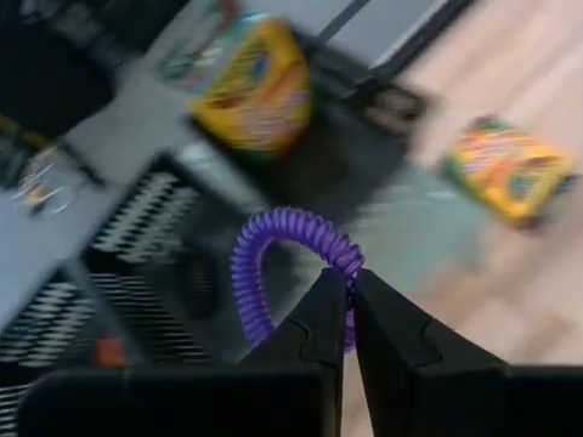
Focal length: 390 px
So how far away from us is the point at (160, 325) in this picture? Tell me briefly. The depth is 295 millimeters.
So how far away from us is the point at (23, 369) in this picture? Tell me briefly. The depth is 325 millimeters.
So how far away from us is the point at (484, 295) in this picture? Tell me briefly. The depth is 358 millimeters.
So how far away from us is the point at (89, 81) in this picture? Tell me briefly. The depth is 2029 millimeters.
So how far away from us is the point at (498, 331) in this picture? Tell me briefly. The depth is 342 millimeters.
